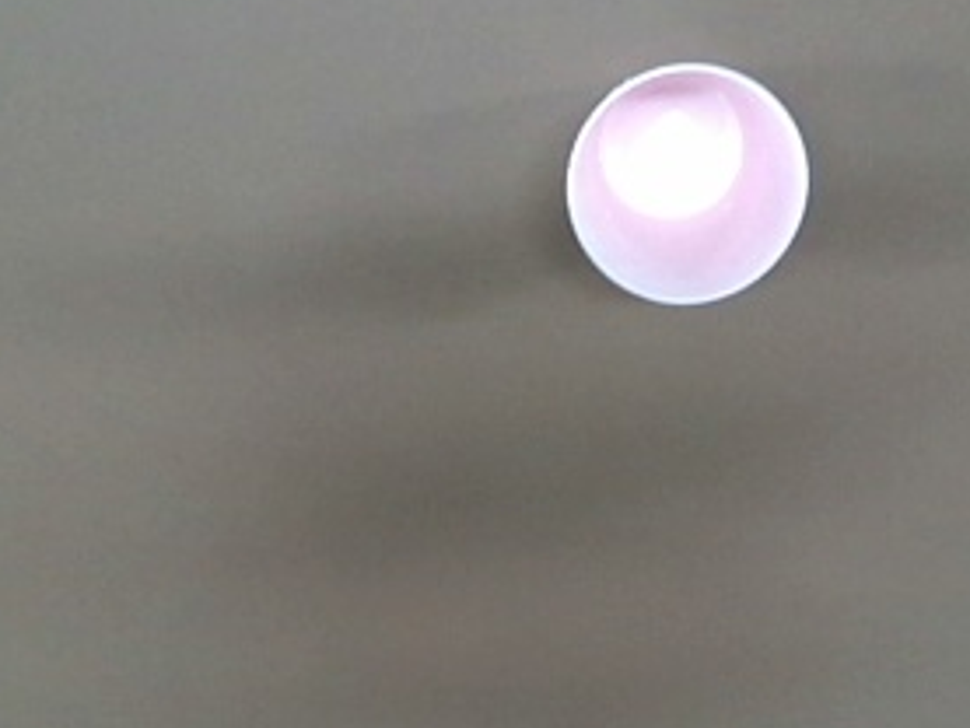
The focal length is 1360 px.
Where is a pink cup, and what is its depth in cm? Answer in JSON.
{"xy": [684, 187], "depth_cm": 50.9}
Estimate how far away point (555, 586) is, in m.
0.561
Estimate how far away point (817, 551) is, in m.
0.558
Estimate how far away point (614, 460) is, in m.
0.545
